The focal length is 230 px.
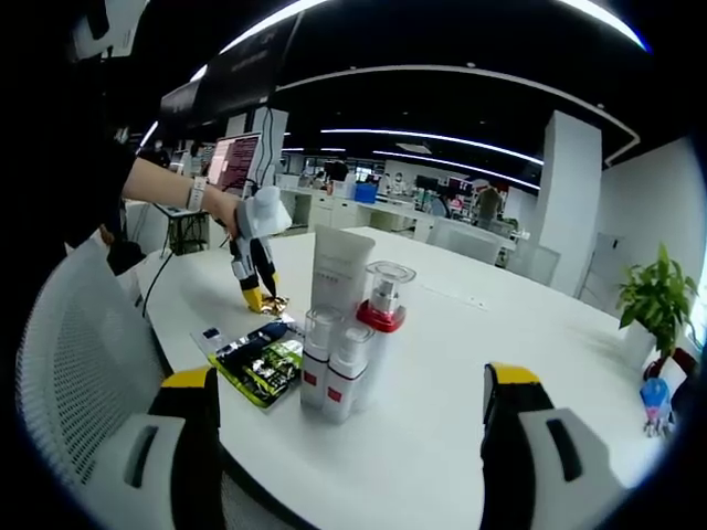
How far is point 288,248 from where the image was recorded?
0.732 meters

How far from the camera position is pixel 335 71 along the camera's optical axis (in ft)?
8.563

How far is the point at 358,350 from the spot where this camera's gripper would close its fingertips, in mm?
46

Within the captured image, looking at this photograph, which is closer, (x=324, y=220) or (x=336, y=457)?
(x=336, y=457)

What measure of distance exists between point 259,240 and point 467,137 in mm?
4888

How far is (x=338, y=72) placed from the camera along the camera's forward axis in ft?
8.598

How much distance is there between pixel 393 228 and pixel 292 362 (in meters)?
3.638

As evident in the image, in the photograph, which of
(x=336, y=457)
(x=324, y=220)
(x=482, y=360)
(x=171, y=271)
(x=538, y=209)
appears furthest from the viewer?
(x=324, y=220)

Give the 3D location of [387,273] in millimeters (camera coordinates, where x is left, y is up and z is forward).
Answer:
(-30, -7, 187)

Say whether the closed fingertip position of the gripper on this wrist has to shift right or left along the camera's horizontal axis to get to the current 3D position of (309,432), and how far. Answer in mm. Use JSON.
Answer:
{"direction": "left", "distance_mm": 52}

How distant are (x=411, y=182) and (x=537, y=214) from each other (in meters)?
3.362

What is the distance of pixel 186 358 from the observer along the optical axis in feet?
0.760

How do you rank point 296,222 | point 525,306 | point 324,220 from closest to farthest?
point 525,306 < point 324,220 < point 296,222

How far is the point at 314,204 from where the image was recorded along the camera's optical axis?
325.2cm

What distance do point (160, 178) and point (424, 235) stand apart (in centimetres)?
245.9

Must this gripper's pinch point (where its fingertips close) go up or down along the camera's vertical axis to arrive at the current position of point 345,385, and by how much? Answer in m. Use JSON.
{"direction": "down", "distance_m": 0.048}

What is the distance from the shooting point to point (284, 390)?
231mm

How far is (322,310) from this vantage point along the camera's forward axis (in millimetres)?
202

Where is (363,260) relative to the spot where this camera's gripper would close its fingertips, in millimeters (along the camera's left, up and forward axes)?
(0, 59, 64)

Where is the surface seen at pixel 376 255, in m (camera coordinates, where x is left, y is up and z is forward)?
(-0.090, 0.032, 0.811)

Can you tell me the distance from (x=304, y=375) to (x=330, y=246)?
127mm

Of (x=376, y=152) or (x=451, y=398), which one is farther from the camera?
(x=376, y=152)

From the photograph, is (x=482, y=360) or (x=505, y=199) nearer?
(x=482, y=360)

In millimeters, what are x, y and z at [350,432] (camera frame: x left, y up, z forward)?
(0, -173, 194)

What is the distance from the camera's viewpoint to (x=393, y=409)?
9.06 inches

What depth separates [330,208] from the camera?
3.091 metres

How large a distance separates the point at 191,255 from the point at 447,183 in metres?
4.950
